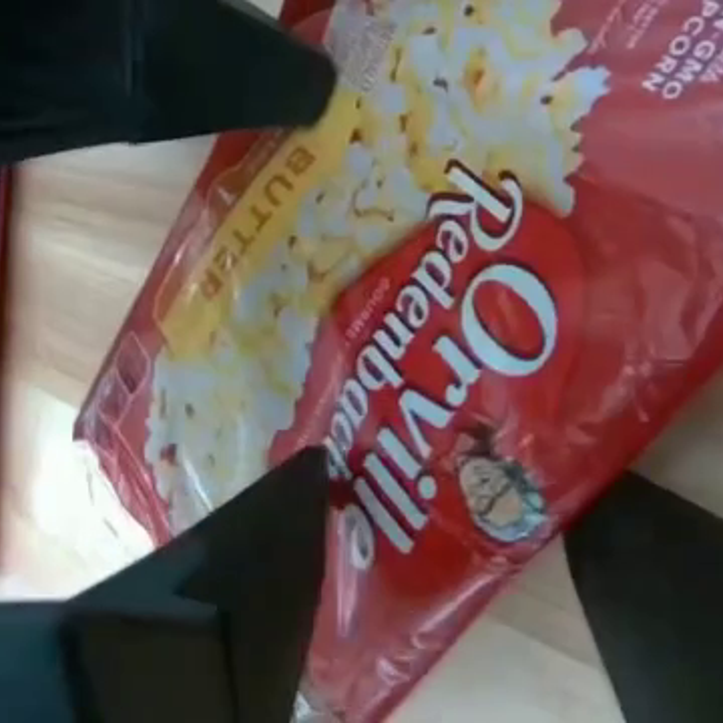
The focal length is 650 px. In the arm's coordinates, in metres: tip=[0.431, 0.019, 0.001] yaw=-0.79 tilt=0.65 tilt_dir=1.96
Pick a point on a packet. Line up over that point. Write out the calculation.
Packet: pixel (472, 268)
Where the gripper would land: (444, 475)
Gap right in the image ≈ 0.006 m
Gap up in the image ≈ 0.035 m
Image right, in the arm's axes = (cos(yaw), sin(yaw)) = (cos(-0.79), sin(-0.79)) = (0.704, -0.710)
Image up, in the arm's axes = (-sin(yaw), cos(yaw)) = (0.710, 0.704)
Move = gap right * image right + gap up * image up = 0.006 * (0.704, -0.710) + 0.035 * (0.710, 0.704) = (0.029, 0.020) m
New position = tip + move = (0.431, 0.019) + (0.029, 0.020) = (0.460, 0.039) m
Length of the move = sqrt(0.029^2 + 0.020^2) = 0.035 m
Lined up already (within 0.02 m)? 0.035 >= 0.02, so no
